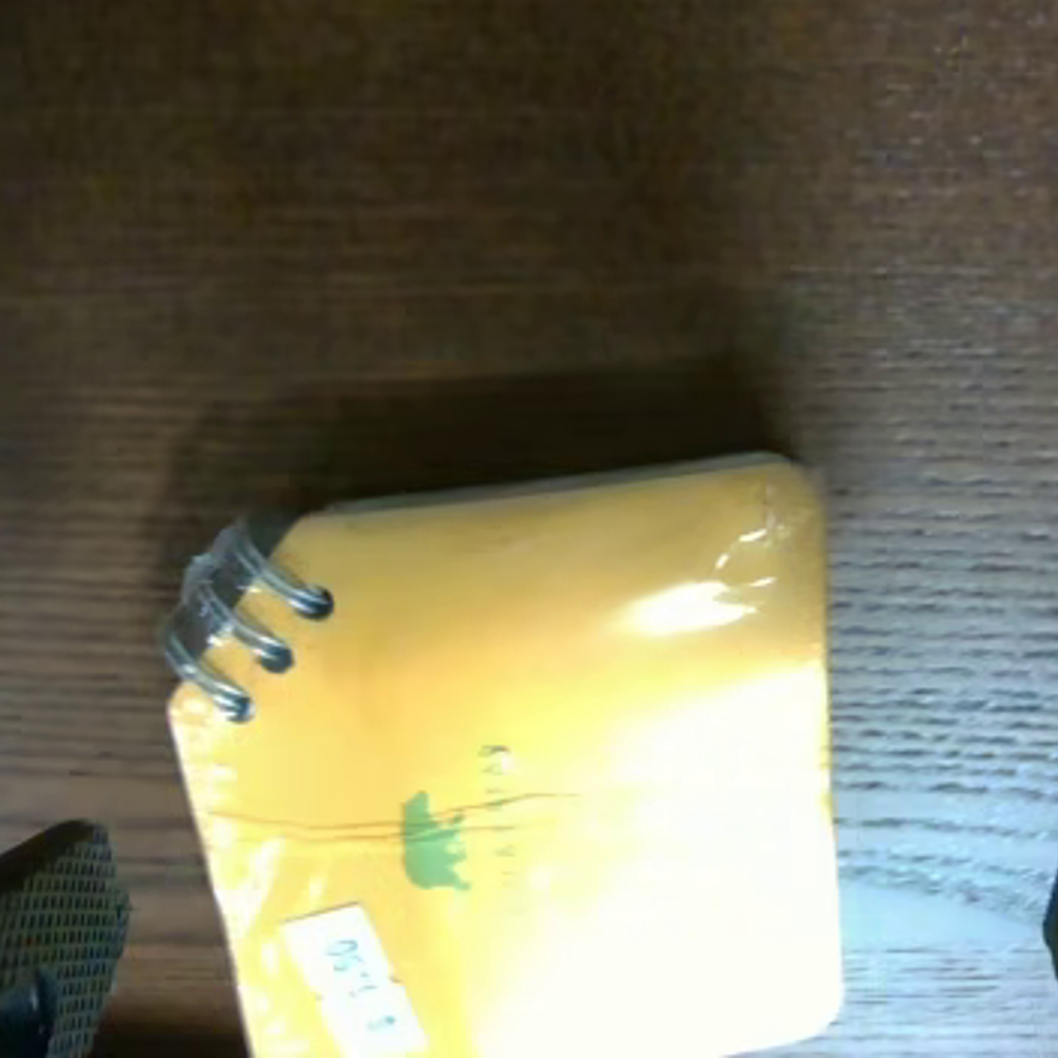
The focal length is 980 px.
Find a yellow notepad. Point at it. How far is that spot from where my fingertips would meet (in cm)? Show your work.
Where the fingertips would meet: at (587, 872), depth ≈ 9.5 cm
Yellow notepad: at (536, 761), depth ≈ 11.2 cm
Ahead = object depth − fingertip depth = 11.2 − 9.5 = 1.7 cm
Right of the fingertips ≈ -0.6 cm
Down from the fingertips ≈ -0.6 cm
Distance = √(ahead² + right² + down²) = √(1.7² + (-0.6)² + (-0.6)²) = 1.9 cm
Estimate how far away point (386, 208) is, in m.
0.113
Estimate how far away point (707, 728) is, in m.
0.111
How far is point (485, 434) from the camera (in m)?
0.121
